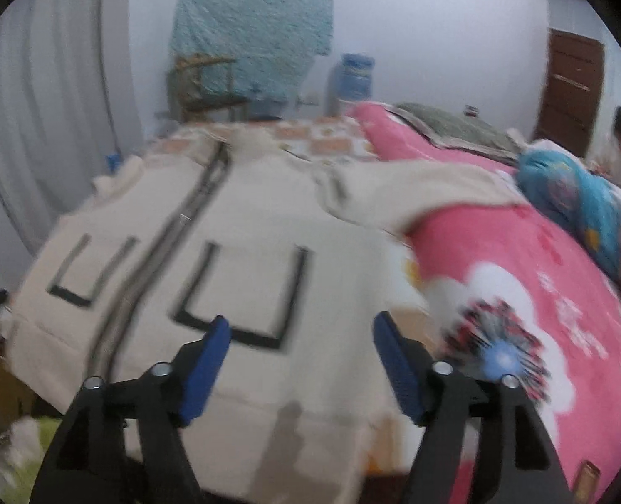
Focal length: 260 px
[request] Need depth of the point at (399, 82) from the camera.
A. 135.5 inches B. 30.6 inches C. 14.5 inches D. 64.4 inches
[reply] D
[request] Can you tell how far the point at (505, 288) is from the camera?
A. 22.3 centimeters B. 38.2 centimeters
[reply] A
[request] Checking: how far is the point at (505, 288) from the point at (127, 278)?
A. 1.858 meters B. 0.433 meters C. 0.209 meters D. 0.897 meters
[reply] B
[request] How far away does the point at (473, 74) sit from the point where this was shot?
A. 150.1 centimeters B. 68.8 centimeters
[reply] A
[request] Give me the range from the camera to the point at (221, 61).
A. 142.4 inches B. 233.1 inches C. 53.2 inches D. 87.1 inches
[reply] C
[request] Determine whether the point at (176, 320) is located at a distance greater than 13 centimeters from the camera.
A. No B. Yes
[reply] B
